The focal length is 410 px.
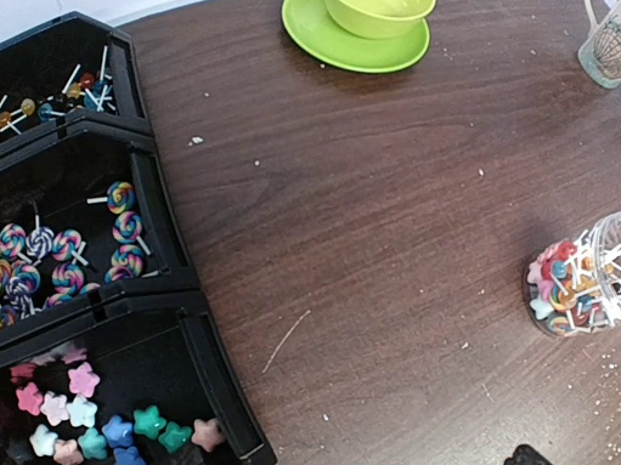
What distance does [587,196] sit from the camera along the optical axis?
0.364m

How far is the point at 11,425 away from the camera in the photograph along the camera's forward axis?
221 mm

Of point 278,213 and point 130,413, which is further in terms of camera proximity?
point 278,213

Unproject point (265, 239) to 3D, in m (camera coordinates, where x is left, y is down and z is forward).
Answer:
(0.033, 0.005, 0.304)

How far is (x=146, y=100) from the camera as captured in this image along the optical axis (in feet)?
1.095

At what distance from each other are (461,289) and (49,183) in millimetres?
331

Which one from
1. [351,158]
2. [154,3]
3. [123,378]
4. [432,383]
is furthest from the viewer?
[154,3]

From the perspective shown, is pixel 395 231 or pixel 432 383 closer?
pixel 432 383

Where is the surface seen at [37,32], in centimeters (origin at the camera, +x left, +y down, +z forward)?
(22.3, -16.3, 25.7)

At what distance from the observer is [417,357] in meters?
0.287

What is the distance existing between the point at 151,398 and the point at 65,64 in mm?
287

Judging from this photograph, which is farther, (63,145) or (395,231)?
(395,231)

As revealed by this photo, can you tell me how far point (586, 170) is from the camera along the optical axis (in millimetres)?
376

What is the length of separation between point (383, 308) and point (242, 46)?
0.274 meters

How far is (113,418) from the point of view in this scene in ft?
0.773

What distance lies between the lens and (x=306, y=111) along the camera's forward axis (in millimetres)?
348

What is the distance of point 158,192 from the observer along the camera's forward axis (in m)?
0.272

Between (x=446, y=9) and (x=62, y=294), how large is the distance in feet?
1.623

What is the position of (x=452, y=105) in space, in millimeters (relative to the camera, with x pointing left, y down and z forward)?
(-138, -128, 374)

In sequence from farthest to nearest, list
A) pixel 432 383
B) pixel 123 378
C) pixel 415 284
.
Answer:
pixel 415 284 > pixel 432 383 > pixel 123 378

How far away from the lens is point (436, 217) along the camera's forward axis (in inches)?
12.93

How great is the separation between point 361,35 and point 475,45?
147 mm

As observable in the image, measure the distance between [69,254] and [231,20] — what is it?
0.271 metres
